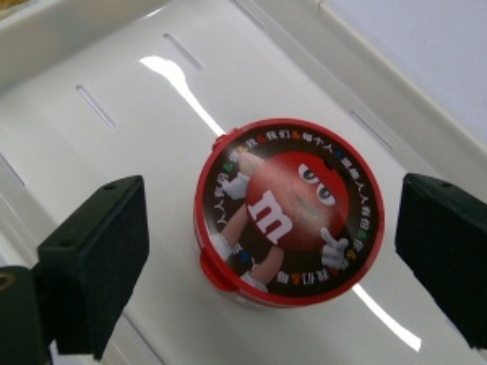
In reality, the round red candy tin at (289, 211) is 6.3cm wide.
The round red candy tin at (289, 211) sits 11.4cm from the camera.
